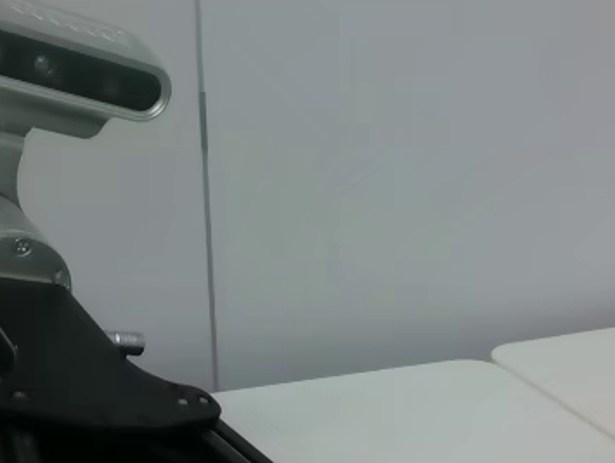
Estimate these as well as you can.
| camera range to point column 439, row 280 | 89.1 cm |
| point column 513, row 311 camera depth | 91.8 cm |
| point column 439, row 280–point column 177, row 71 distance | 28.4 cm |
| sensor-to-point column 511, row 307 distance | 91.7 cm |
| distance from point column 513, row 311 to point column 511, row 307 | 0.4 cm |
